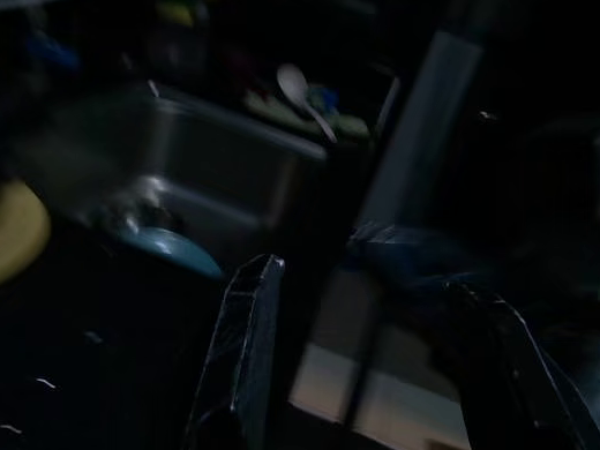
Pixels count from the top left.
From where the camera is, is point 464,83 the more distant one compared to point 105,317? Yes
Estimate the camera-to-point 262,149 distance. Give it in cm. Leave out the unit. 91.2
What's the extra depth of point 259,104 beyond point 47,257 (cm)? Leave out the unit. 58.9
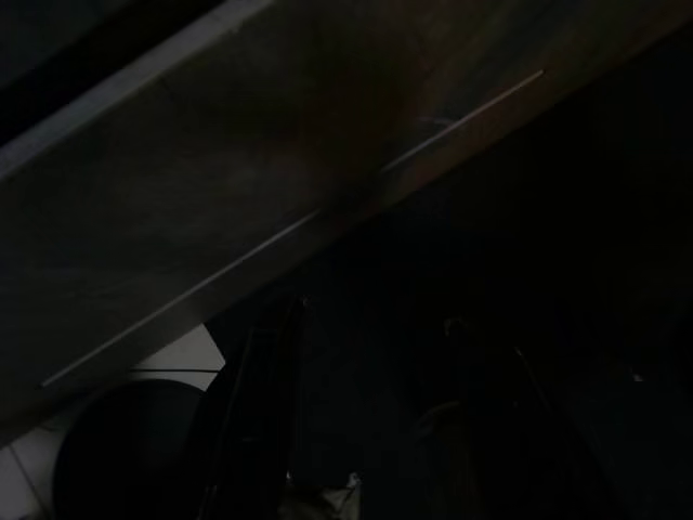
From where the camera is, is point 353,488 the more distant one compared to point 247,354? Yes
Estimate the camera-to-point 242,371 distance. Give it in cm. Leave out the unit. 7.8
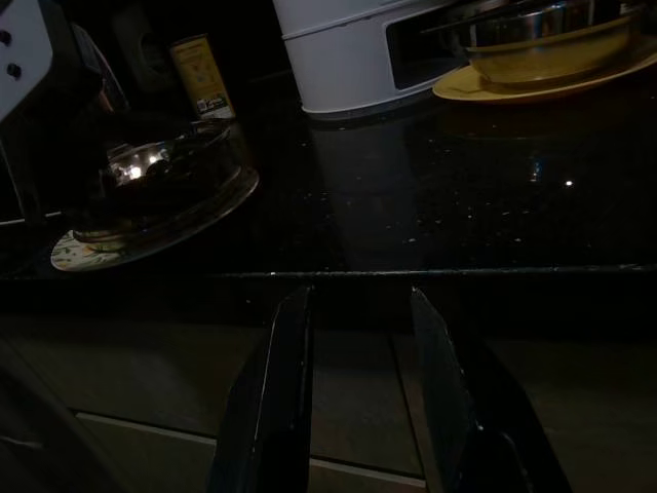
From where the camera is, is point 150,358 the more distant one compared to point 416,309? Yes
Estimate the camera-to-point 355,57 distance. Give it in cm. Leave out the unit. 49.8
